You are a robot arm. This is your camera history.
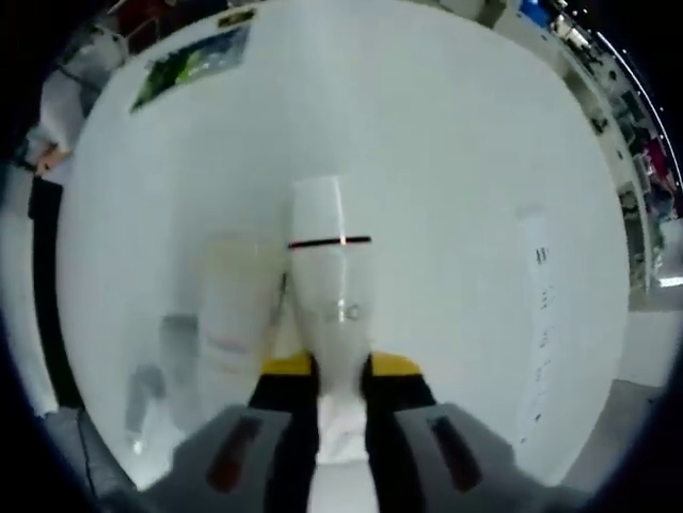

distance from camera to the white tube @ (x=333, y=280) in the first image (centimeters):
10.2
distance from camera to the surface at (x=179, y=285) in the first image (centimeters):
12.3
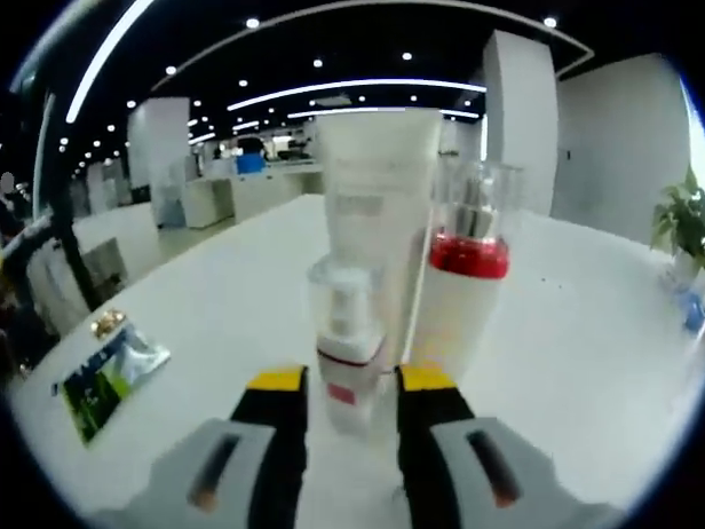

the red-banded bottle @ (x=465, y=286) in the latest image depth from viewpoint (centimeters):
9.2
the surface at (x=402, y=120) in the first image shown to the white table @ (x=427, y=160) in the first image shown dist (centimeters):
4.0
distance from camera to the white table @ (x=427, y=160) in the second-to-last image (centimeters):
14.7
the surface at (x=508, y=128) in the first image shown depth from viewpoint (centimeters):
16.4
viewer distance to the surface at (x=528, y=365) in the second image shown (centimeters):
17.2
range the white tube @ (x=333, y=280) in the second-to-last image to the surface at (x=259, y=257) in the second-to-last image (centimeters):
5.5
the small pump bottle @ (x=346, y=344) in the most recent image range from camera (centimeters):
9.6
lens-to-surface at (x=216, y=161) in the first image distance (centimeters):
13.4
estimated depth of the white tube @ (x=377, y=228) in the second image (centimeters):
10.6
